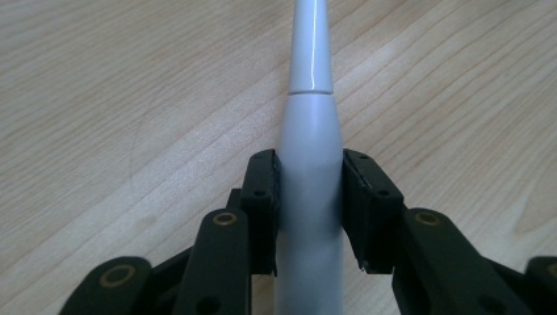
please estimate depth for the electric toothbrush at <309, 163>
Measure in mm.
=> Approximately 91 mm
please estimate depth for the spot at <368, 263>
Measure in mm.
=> Approximately 79 mm
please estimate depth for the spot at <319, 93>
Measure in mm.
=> Approximately 92 mm
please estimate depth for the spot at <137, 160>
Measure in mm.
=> Approximately 123 mm
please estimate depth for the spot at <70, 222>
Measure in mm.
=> Approximately 120 mm
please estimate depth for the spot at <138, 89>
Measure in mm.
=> Approximately 125 mm
